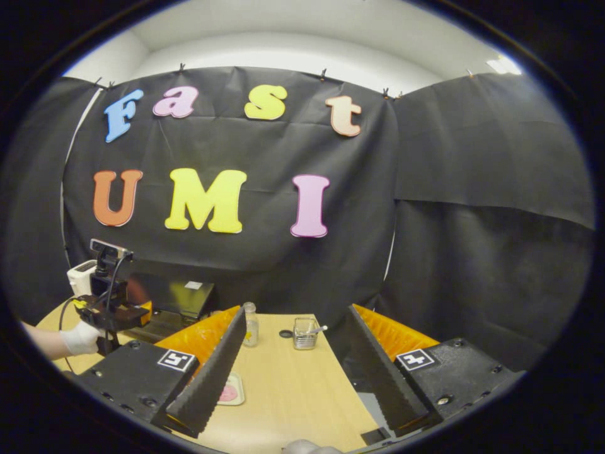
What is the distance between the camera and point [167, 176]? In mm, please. ~742 millimeters.
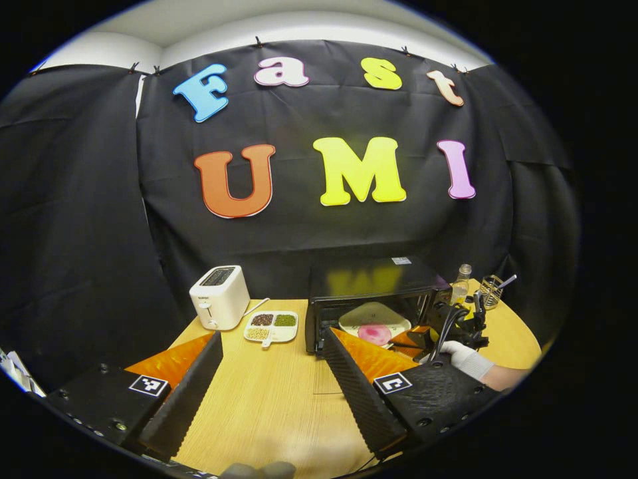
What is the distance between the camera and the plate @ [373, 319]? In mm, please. ~494 millimeters.
